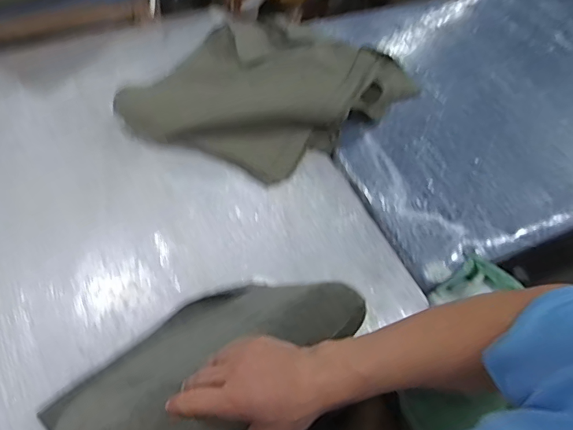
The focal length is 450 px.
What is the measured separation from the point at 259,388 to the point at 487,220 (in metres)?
0.818

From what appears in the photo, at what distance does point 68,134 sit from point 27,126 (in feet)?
0.340

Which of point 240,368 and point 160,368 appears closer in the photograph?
point 240,368

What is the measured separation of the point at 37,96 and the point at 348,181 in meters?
0.834

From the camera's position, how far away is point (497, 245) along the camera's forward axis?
105.8 centimetres

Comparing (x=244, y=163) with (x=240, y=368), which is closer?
(x=240, y=368)

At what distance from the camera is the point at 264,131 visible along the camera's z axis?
1125 mm

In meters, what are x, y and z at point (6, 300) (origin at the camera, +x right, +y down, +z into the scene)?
(-0.557, 0.170, 0.852)

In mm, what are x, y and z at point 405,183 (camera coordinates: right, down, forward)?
(282, -76, 1103)

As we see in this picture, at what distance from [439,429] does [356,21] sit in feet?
3.937

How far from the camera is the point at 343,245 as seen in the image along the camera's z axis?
1.011 metres

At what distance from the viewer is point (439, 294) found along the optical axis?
3.225ft

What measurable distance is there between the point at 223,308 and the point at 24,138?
0.683 metres

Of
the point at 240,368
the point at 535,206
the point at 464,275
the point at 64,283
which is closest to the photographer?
the point at 240,368

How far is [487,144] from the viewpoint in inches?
48.33

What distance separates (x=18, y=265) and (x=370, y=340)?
77.0cm

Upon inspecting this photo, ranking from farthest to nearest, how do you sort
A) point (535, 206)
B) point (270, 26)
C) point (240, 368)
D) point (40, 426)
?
point (270, 26) > point (535, 206) > point (40, 426) > point (240, 368)

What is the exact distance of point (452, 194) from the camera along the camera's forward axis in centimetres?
110.7

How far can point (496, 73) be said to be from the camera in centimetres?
142.3

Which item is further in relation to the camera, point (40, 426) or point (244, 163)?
point (244, 163)

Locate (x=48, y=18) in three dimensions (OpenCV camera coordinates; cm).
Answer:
(-70.5, -58.2, 127.8)

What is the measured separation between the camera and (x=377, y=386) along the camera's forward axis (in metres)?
0.438

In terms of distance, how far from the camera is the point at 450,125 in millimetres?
1259
